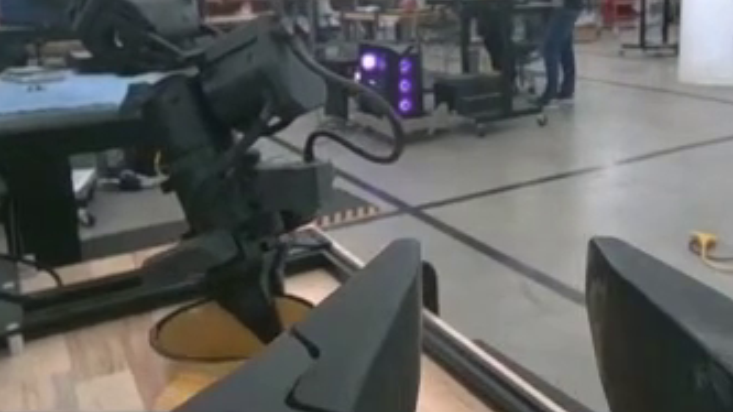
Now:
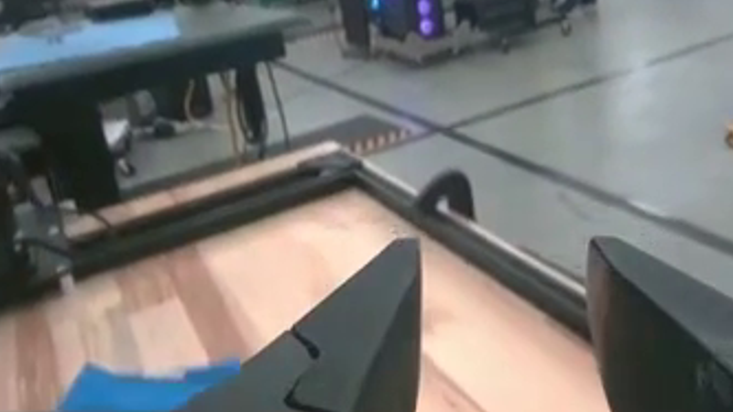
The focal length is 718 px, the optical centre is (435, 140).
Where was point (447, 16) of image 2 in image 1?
[427, 97]
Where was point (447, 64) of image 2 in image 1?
[422, 145]
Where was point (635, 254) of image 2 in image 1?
on the gripper
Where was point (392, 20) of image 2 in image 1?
[372, 96]
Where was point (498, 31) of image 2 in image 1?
[475, 117]
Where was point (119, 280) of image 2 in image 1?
[70, 345]
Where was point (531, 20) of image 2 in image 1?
[508, 109]
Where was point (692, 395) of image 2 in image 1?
on the gripper
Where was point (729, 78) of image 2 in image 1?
[697, 184]
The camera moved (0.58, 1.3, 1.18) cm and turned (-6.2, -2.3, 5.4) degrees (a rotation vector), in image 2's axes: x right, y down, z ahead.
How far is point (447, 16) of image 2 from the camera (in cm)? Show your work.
Same point in image 1: (427, 97)
Lens distortion: small
Without the rotation = (427, 97) rotated by (6.2, 2.3, -5.4) degrees = (448, 18)
Shift in y = 18 - 16 = 2 px, too small to triangulate
Estimated depth ~ 522.5 cm
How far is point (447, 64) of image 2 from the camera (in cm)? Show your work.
Same point in image 1: (422, 145)
Lens distortion: small
Without the rotation = (422, 145) rotated by (6.2, 2.3, -5.4) degrees = (448, 67)
Shift in y = 67 - 64 = 3 px, too small to triangulate
Estimated depth ~ 499.1 cm
